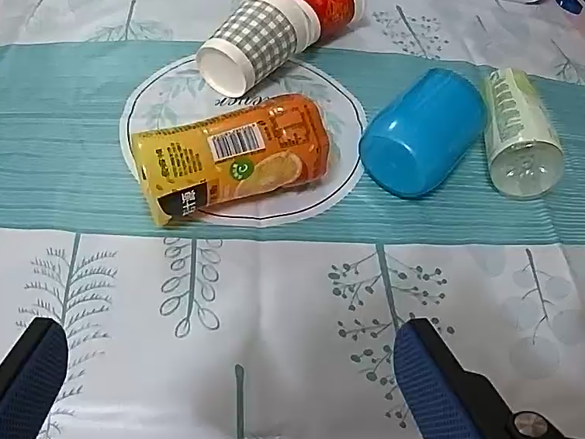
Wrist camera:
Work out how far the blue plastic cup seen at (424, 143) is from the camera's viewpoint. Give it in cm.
31.3 cm
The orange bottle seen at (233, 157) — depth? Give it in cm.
29.8 cm
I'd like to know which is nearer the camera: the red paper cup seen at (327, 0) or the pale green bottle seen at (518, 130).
the pale green bottle
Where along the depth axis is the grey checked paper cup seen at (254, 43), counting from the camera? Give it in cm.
37.6 cm
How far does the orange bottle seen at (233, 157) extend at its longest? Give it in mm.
128 mm
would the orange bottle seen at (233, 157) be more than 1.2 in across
yes
